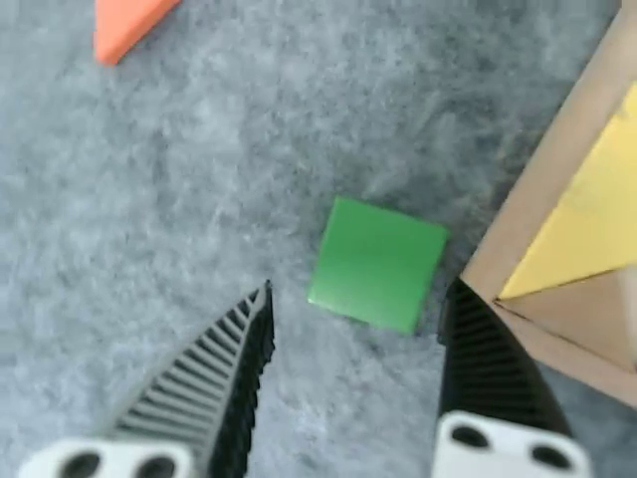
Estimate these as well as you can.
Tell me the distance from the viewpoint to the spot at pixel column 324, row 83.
5.4 inches

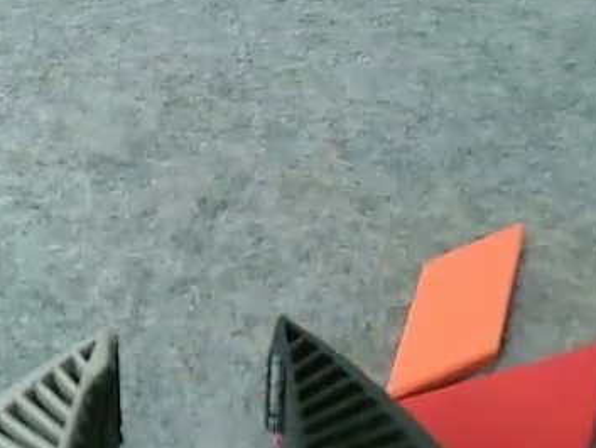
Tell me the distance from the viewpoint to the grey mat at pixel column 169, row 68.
11.9 inches

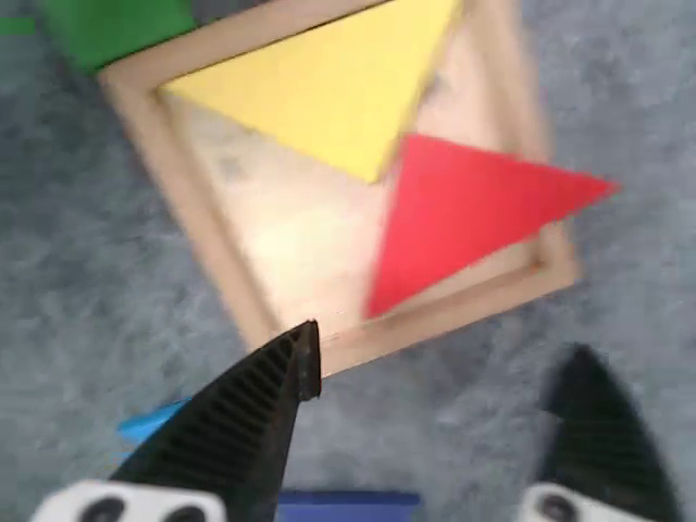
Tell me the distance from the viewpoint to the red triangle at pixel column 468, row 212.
6.8 inches

